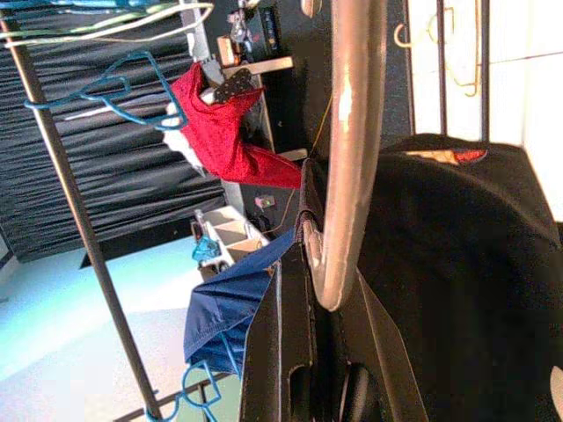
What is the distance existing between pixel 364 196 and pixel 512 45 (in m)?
0.96

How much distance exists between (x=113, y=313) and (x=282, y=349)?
0.68 meters

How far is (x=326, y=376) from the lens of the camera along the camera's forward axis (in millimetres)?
69

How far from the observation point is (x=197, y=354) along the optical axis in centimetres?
75.0

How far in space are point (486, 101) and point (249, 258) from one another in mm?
686

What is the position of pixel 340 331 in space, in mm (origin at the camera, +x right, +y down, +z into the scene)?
(11, 24, 69)

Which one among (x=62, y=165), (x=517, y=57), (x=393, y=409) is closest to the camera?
(x=393, y=409)

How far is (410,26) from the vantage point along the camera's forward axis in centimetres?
101.3

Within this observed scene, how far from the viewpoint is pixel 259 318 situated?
7.5cm

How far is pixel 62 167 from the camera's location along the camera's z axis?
59.4 centimetres

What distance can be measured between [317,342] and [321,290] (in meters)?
0.01

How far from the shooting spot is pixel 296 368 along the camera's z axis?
6.5 cm

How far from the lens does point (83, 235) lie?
61.9 cm

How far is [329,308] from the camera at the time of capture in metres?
0.07

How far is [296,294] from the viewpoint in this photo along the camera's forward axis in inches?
2.99

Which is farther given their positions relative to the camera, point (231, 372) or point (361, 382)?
point (231, 372)

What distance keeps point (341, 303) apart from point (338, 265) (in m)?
0.01

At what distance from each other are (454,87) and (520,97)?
0.564ft

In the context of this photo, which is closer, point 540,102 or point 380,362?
point 380,362

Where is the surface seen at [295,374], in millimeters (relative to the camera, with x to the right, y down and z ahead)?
(3, 30, 65)

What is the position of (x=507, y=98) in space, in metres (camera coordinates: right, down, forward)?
(0.520, -0.251, 0.827)

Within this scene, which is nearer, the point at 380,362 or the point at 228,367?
the point at 380,362

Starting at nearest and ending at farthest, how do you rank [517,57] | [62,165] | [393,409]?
1. [393,409]
2. [62,165]
3. [517,57]
